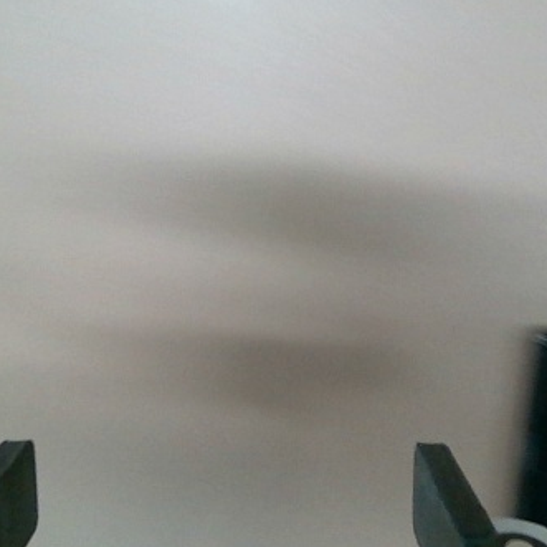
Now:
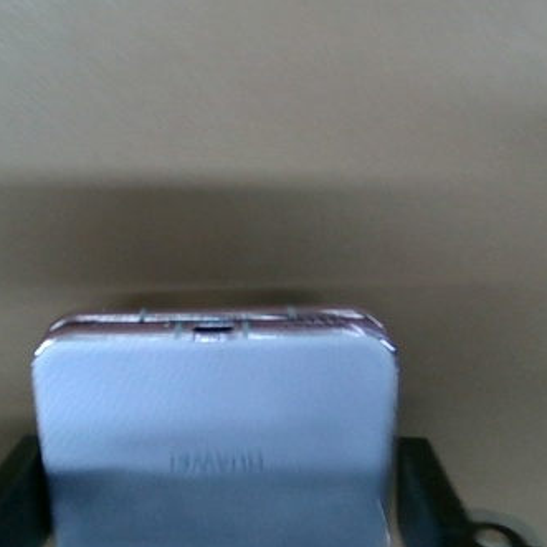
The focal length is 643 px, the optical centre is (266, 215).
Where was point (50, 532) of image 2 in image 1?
on the gripper
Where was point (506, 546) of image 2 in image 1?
on the gripper
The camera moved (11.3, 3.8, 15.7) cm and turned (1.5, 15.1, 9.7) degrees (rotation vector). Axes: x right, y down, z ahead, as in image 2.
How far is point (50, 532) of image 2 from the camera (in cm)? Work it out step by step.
In image 1: it moves with the camera, so can't triangulate
Depth: about 14.8 cm
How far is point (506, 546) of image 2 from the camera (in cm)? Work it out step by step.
In image 1: it moves with the camera, so can't triangulate
Depth: about 10.4 cm
